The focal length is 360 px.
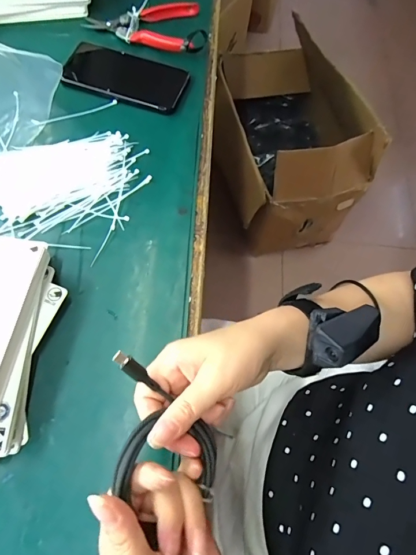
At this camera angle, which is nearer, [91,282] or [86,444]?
[86,444]

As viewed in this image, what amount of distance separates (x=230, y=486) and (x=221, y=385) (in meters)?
0.265

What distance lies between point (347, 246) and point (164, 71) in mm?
937

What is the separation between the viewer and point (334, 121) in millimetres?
1129

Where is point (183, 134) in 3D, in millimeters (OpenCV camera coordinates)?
(-30, -177, 450)

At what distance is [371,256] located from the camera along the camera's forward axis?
1.227 m

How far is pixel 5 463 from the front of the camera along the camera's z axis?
304mm

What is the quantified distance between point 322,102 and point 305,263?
516 mm

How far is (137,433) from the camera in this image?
249 mm

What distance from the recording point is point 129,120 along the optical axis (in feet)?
1.468

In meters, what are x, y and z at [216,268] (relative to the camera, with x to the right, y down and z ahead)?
(0.029, -0.029, 1.186)

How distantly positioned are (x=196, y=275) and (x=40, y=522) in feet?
0.818

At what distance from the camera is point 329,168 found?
911mm

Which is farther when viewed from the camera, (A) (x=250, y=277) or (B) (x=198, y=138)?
(A) (x=250, y=277)

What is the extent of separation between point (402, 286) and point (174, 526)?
11.42 inches

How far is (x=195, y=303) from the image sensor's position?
0.371 m

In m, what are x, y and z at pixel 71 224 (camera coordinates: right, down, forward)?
(-0.149, -0.059, 0.399)

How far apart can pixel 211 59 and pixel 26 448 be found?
512 millimetres

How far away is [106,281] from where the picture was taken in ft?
1.224

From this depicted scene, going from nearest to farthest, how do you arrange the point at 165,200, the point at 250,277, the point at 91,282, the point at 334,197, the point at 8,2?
the point at 91,282, the point at 165,200, the point at 8,2, the point at 334,197, the point at 250,277

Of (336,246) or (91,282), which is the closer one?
(91,282)

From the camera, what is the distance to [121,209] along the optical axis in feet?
1.330

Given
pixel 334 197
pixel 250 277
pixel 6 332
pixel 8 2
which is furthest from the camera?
pixel 250 277
